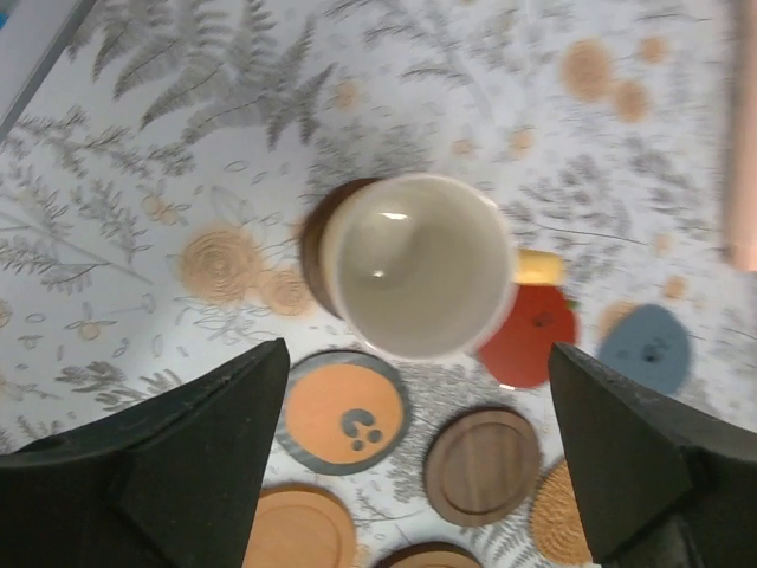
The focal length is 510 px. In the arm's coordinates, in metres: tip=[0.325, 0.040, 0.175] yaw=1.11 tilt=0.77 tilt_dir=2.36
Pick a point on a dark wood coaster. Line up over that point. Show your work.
Dark wood coaster: at (481, 464)
Going straight down, the gripper lands at: (336, 278)
Gap right in the image ≈ 0.098 m
Gap up in the image ≈ -0.134 m
Image right, in the arm's axes = (cos(yaw), sin(yaw)) = (cos(1.11), sin(1.11)) = (0.445, 0.896)
Image up, in the arm's axes = (-sin(yaw), cos(yaw)) = (-0.896, 0.445)
Move = gap right × image right + gap up × image up = 0.098 × (0.445, 0.896) + (-0.134) × (-0.896, 0.445) = (0.164, 0.028) m
New position = tip + move = (0.325, 0.040) + (0.164, 0.028) = (0.489, 0.068) m
Distance to move = √(0.164² + 0.028²) = 0.166 m
Lined up already (within 0.02 m)? 0.166 ≥ 0.02, so no
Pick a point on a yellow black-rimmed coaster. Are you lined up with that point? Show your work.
Yellow black-rimmed coaster: at (345, 408)
Going straight down, the gripper lands at: (336, 278)
Gap right in the image ≈ 0.005 m
Gap up in the image ≈ -0.084 m
Image right, in the arm's axes = (cos(yaw), sin(yaw)) = (cos(1.11), sin(1.11)) = (0.445, 0.896)
Image up, in the arm's axes = (-sin(yaw), cos(yaw)) = (-0.896, 0.445)
Move = gap right × image right + gap up × image up = 0.005 × (0.445, 0.896) + (-0.084) × (-0.896, 0.445) = (0.077, -0.033) m
New position = tip + move = (0.325, 0.040) + (0.077, -0.033) = (0.402, 0.007) m
Distance to move = √(0.077² + (-0.033)²) = 0.084 m
Lined up (within 0.02 m)? 0.084 ≥ 0.02, so no
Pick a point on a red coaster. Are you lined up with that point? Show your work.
Red coaster: at (541, 324)
Going straight down, the gripper lands at: (336, 278)
Gap right in the image ≈ 0.141 m
Gap up in the image ≈ -0.037 m
Image right, in the arm's axes = (cos(yaw), sin(yaw)) = (cos(1.11), sin(1.11)) = (0.445, 0.896)
Image up, in the arm's axes = (-sin(yaw), cos(yaw)) = (-0.896, 0.445)
Move = gap right × image right + gap up × image up = 0.141 × (0.445, 0.896) + (-0.037) × (-0.896, 0.445) = (0.096, 0.110) m
New position = tip + move = (0.325, 0.040) + (0.096, 0.110) = (0.421, 0.150) m
Distance to move = √(0.096² + 0.110²) = 0.146 m
Lined up (within 0.02 m)? 0.146 ≥ 0.02, so no
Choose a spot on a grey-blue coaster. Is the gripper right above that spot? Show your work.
Grey-blue coaster: at (645, 352)
Going straight down, the gripper lands at: (336, 278)
Gap right in the image ≈ 0.234 m
Gap up in the image ≈ -0.065 m
Image right, in the arm's axes = (cos(yaw), sin(yaw)) = (cos(1.11), sin(1.11)) = (0.445, 0.896)
Image up, in the arm's axes = (-sin(yaw), cos(yaw)) = (-0.896, 0.445)
Move = gap right × image right + gap up × image up = 0.234 × (0.445, 0.896) + (-0.065) × (-0.896, 0.445) = (0.162, 0.181) m
New position = tip + move = (0.325, 0.040) + (0.162, 0.181) = (0.487, 0.221) m
Distance to move = √(0.162² + 0.181²) = 0.243 m
Lined up (within 0.02 m)? 0.243 ≥ 0.02, so no
